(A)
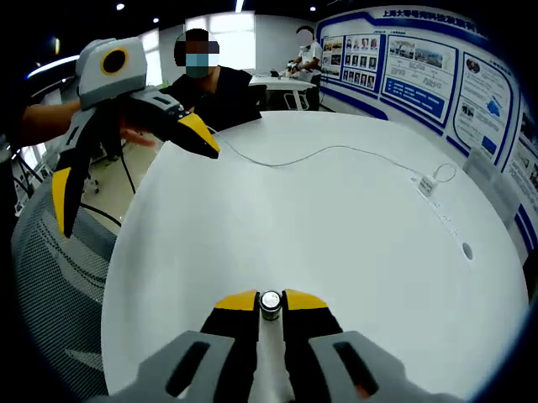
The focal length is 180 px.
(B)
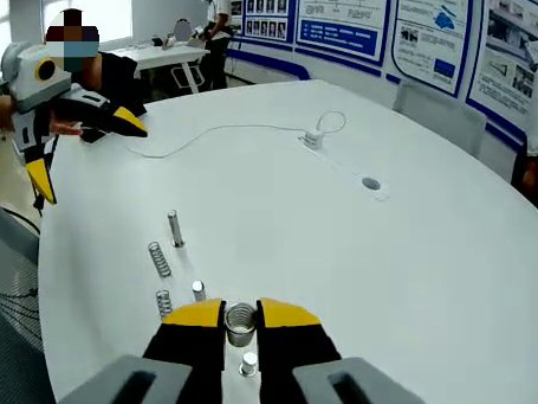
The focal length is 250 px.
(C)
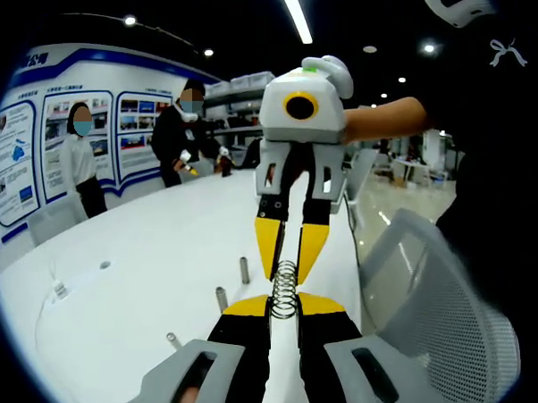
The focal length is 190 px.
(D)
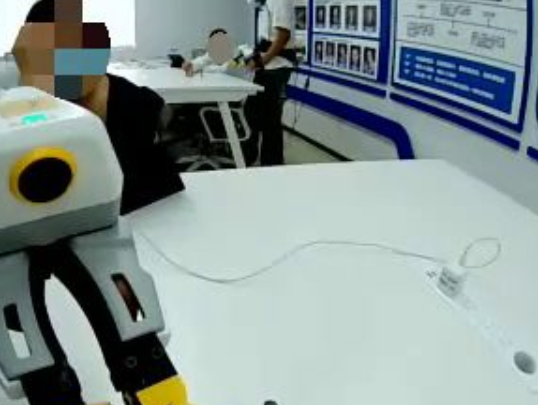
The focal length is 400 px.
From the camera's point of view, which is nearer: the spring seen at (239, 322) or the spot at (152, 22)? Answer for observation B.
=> The spring seen at (239, 322).
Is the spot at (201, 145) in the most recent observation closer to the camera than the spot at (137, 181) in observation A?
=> Nope.
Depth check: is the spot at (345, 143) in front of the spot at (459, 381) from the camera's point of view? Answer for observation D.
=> Nope.
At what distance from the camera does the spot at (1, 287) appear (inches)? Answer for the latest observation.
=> 5.4 in.
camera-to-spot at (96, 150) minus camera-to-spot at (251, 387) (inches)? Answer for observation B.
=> 11.6 in.
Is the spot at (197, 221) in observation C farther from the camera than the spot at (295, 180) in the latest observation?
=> Nope.
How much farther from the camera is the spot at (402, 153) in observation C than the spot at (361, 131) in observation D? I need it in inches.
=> 42.0 in.
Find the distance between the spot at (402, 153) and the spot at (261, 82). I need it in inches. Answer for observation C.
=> 179.4 in.
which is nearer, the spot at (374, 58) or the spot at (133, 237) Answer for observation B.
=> The spot at (133, 237).
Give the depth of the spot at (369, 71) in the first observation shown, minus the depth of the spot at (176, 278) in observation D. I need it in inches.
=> 53.0 in.
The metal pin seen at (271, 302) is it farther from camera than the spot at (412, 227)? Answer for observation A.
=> Nope.
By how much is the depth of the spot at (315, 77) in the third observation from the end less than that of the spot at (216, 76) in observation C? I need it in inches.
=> 21.7 in.
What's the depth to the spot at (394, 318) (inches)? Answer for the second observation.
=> 10.2 in.
